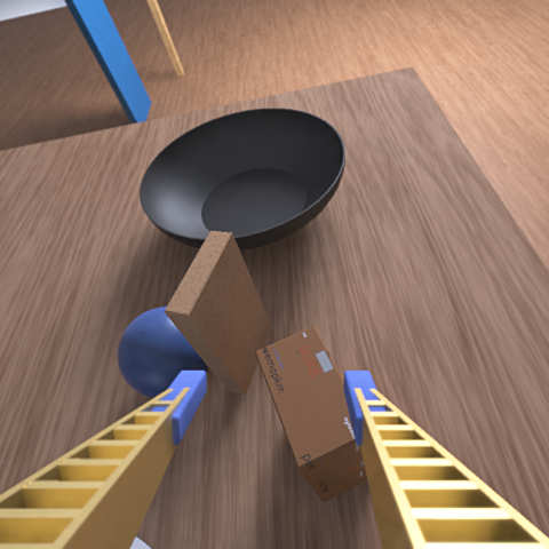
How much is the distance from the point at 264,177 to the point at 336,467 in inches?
13.2 inches
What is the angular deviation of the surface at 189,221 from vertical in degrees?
58°
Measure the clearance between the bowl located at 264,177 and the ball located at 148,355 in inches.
2.4 inches
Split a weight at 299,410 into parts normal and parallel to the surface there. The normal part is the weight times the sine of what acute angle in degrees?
90°
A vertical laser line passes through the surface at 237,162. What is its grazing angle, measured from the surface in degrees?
58°
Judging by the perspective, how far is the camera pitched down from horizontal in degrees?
50°
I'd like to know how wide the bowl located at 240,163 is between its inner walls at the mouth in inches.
8.1 inches
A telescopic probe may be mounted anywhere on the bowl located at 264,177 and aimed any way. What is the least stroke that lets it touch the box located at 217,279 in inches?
2.0 inches
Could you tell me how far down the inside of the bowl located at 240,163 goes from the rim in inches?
2.0 inches
